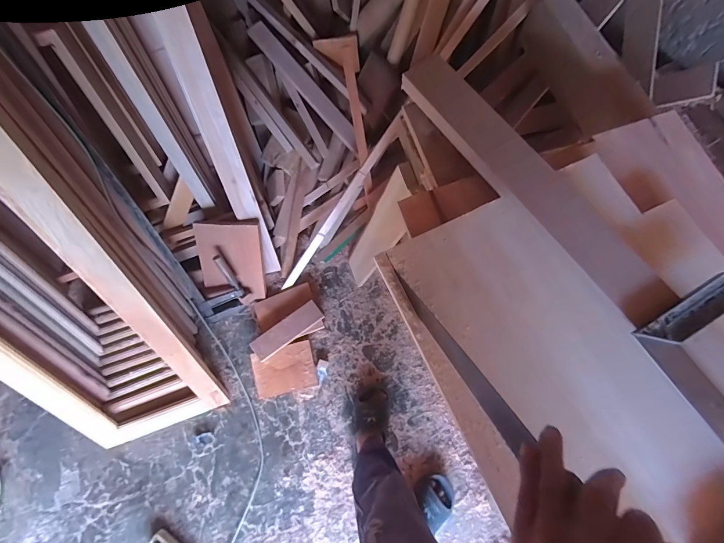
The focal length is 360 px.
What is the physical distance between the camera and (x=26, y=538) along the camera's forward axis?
1068 mm

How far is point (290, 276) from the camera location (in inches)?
50.59

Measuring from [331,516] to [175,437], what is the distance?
55.4cm

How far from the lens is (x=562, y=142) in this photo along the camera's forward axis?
83.8cm

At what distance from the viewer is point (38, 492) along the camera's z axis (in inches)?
43.98

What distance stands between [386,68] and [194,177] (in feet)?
2.391

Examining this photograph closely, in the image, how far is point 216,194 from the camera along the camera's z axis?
122.8cm

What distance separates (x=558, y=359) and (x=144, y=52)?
1251mm

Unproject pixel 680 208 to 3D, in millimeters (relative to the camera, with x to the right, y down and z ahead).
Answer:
(492, -97, 558)

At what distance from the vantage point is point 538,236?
53.3 centimetres

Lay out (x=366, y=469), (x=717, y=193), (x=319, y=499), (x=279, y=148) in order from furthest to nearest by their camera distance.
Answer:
1. (x=279, y=148)
2. (x=319, y=499)
3. (x=366, y=469)
4. (x=717, y=193)

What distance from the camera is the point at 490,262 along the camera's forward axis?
1.808 ft

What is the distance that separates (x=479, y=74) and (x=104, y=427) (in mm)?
1545

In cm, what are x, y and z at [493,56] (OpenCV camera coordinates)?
(37.4, -61.2, 102.5)

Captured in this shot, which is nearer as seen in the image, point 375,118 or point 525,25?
point 525,25

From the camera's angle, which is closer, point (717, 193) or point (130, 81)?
point (717, 193)

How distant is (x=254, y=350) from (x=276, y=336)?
0.271 feet

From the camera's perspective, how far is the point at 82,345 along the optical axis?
1.092m

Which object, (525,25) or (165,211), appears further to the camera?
(165,211)

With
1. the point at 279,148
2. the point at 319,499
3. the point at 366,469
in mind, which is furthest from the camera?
the point at 279,148

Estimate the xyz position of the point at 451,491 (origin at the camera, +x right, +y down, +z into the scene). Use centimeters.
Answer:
(27.3, 66.9, 109.4)

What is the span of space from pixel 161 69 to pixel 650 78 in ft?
4.196

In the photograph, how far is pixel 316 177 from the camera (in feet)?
4.216
